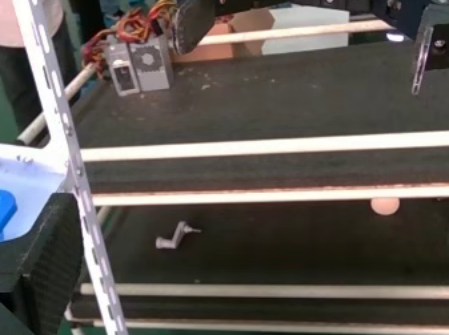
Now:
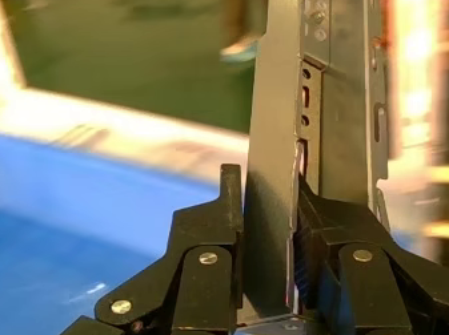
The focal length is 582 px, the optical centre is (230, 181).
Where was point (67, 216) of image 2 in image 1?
out of view
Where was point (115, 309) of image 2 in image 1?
on the gripper
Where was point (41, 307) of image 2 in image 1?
out of view
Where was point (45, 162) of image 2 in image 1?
out of view
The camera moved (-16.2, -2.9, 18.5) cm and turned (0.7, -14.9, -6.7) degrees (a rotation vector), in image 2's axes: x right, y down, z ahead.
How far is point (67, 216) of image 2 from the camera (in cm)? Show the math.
Same point in image 1: out of view, so can't triangulate
Depth by eye ≈ 46.5 cm
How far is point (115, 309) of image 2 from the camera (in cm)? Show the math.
Same point in image 1: it moves with the camera, so can't triangulate
Depth by eye ≈ 10.6 cm
